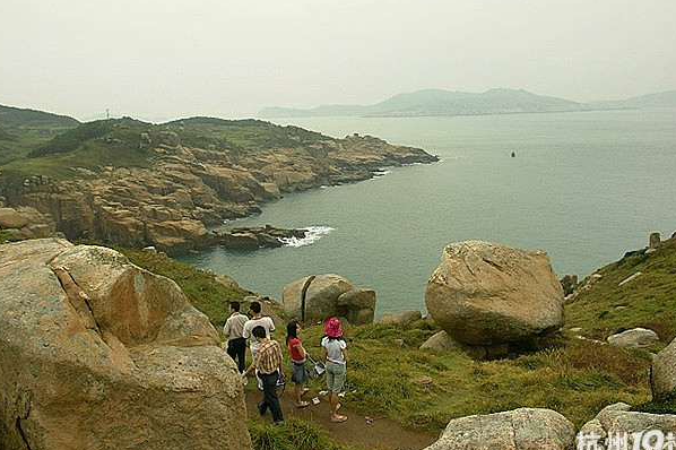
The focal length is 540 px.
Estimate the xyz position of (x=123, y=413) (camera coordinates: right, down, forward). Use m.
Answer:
(-3.26, 2.87, 8.16)

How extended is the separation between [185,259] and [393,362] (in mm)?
63140

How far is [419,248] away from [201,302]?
47.2 metres

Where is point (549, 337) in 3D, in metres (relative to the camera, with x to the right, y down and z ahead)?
(9.27, 4.93, 23.80)

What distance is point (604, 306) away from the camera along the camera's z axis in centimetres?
3347

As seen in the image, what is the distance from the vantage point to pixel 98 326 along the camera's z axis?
342 inches

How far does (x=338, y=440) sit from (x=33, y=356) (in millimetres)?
8002

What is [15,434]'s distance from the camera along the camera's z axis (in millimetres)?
7857

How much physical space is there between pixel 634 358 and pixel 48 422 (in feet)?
67.4

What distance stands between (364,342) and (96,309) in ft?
53.4

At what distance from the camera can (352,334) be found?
84.6 ft

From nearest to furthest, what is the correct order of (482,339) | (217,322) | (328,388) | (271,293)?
(328,388) < (482,339) < (217,322) < (271,293)

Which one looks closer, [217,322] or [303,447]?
[303,447]

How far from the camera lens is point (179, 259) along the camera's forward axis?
7838cm

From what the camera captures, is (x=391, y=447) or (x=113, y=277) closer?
(x=113, y=277)

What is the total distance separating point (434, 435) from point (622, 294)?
1042 inches

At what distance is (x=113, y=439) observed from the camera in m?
8.10

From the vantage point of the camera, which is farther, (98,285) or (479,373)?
(479,373)

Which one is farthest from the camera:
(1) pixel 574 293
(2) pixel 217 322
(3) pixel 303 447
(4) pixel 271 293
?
(4) pixel 271 293

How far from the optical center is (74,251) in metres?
9.50

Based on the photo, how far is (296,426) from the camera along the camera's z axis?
12243 millimetres

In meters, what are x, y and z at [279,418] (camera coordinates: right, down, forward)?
(-1.40, 4.65, 12.94)

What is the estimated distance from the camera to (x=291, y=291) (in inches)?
1249
